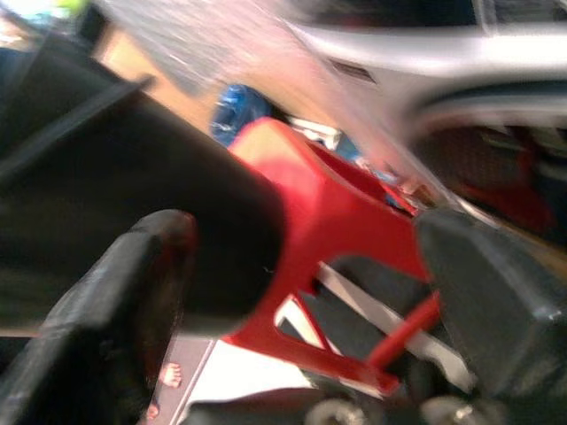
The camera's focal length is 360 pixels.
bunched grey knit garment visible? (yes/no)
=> no
